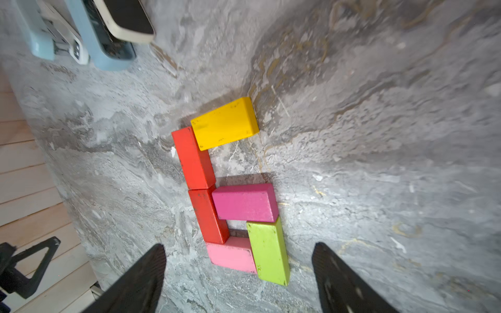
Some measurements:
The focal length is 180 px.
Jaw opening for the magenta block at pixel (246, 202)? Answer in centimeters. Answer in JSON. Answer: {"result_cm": 3.1}
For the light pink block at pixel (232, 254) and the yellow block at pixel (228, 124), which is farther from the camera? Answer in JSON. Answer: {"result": "light pink block"}
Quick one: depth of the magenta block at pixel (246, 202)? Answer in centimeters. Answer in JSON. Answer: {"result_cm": 16.0}
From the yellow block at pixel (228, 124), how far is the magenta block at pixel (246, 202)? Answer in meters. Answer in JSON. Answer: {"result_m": 0.068}
